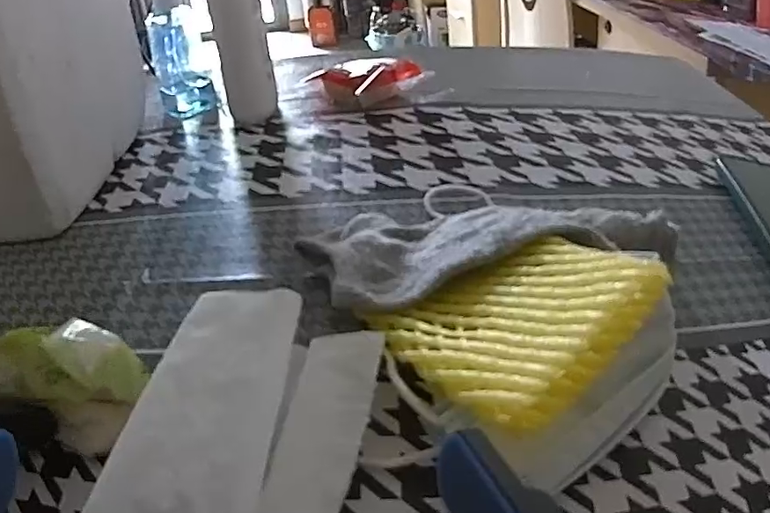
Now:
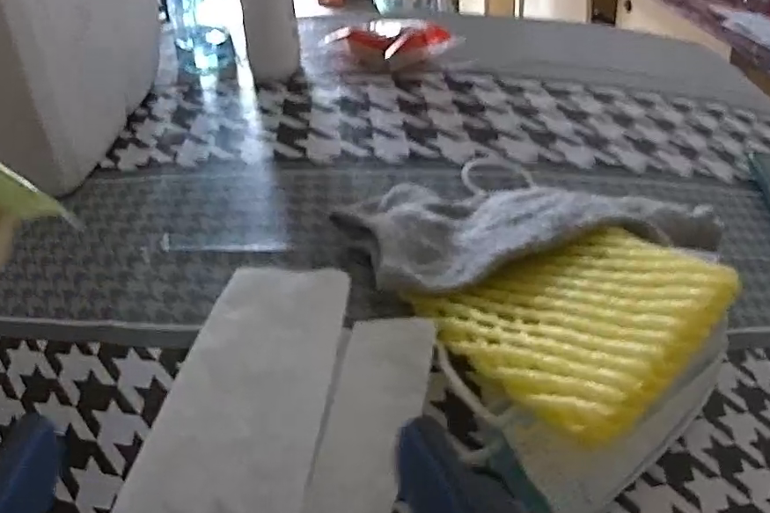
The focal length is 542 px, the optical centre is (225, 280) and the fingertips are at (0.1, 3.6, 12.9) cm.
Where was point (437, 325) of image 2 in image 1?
[386, 337]
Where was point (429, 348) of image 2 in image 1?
[377, 357]
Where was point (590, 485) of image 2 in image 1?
[534, 478]
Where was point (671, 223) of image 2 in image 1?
[620, 230]
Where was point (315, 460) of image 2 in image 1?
[270, 459]
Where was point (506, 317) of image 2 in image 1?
[448, 326]
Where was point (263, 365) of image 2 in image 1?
[222, 376]
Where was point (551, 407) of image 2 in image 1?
[481, 402]
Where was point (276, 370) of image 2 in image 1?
[234, 379]
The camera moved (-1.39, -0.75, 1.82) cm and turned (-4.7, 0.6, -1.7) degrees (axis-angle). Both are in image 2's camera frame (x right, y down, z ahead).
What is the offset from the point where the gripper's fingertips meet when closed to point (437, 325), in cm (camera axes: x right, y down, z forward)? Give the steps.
Match in image 1: (386, 337)
Lens distortion: too large to triangulate
Estimated depth ≈ 16.0 cm
Right of the camera ≈ 6.6 cm
Down from the camera ≈ 1.4 cm
From the fingertips = (right, down, depth) - fingertips = (6.6, 1.4, 16.0) - (0.1, 3.6, 12.9) = (6.5, -2.2, 3.1) cm
Would closing now pinch that exact spot? no
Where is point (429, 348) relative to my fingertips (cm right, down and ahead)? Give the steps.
Match in image 1: (377, 357)
Lens distortion: too large to triangulate
Estimated depth ≈ 15.8 cm
Right of the camera ≈ 6.3 cm
Down from the camera ≈ 2.1 cm
From the fingertips = (right, down, depth) - fingertips = (6.3, 2.1, 15.8) - (0.1, 3.6, 12.9) = (6.2, -1.5, 2.9) cm
Would closing now pinch that exact spot? no
